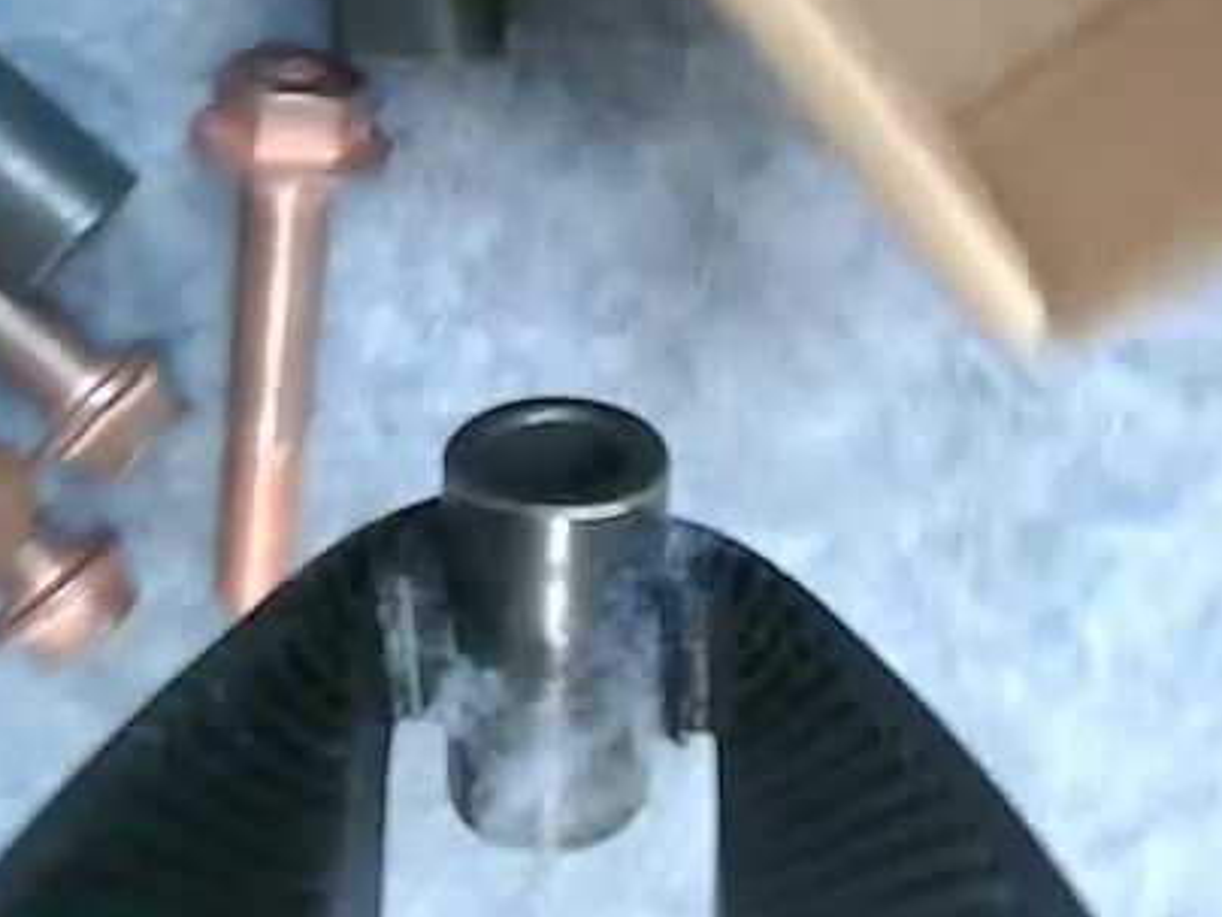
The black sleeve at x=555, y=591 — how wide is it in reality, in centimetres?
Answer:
3 cm
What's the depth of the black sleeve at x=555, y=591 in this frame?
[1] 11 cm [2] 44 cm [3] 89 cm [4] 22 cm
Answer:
1
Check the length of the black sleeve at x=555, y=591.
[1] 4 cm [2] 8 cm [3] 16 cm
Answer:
1
